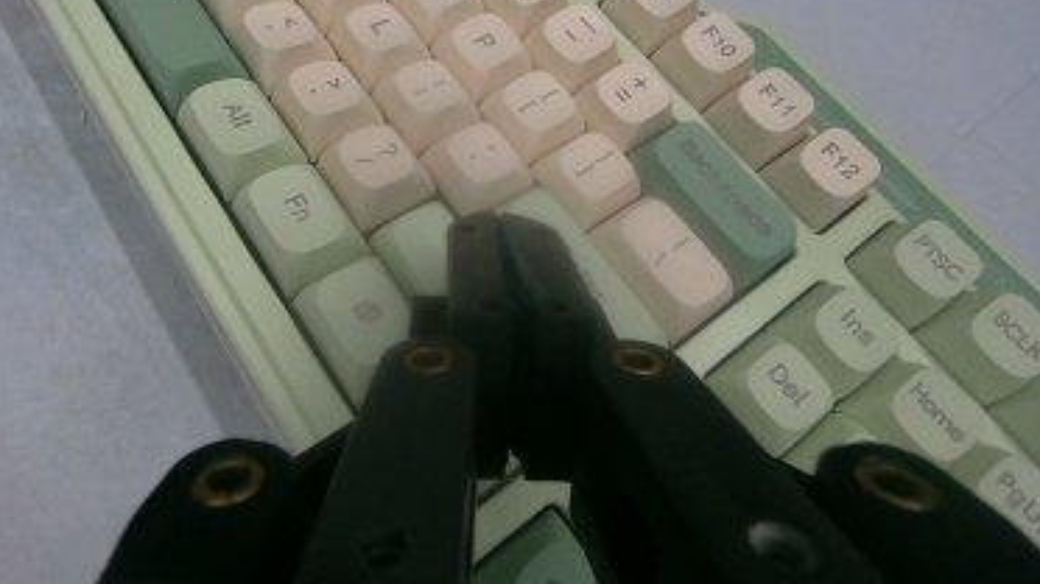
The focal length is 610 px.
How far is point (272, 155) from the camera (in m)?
0.115
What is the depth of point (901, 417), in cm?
10.8
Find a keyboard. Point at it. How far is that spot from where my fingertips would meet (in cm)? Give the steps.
Where the fingertips would meet: pixel (496, 283), depth ≈ 11.2 cm
Keyboard: pixel (320, 68), depth ≈ 12.4 cm
Ahead = object depth - fingertip depth = 12.4 - 11.2 = 1.2 cm
Right of the fingertips ≈ -3.5 cm
Down from the fingertips ≈ -4.3 cm
Distance = √(ahead² + right² + down²) = √(1.2² + (-3.5)² + (-4.3)²) = 5.7 cm
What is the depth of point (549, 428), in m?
0.077
